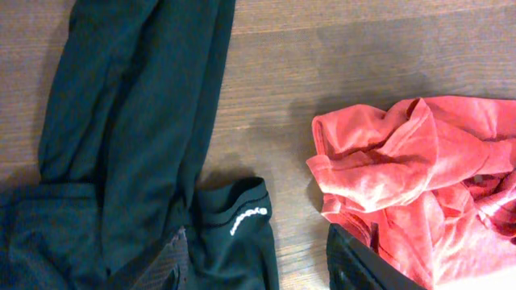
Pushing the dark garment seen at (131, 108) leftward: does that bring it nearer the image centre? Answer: no
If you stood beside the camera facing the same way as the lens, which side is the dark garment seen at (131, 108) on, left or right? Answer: left
